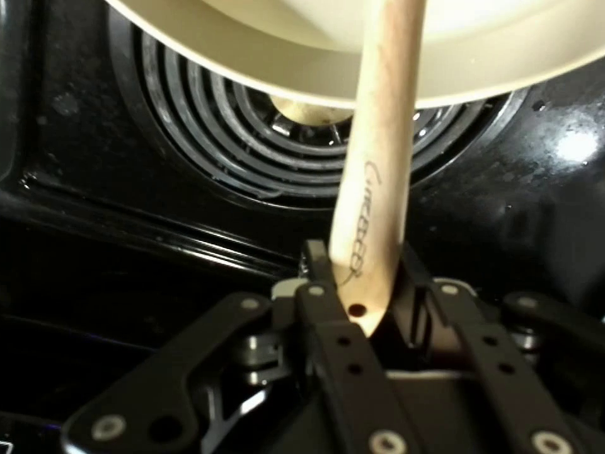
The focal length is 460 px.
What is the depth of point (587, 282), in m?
0.407
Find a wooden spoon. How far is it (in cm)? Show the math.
Location: (366, 238)
Opposite edges: (346, 159), (409, 170)
Apparent size = sqrt((409 - 346)^2 + (170 - 159)^2) = 64 px
Actual size: about 2.1 cm
Distance from the camera = focal length * actual size / apparent size = 460 * 2.1 / 64 = 15.1 cm
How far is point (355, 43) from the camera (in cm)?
21.0
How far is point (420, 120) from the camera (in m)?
0.266
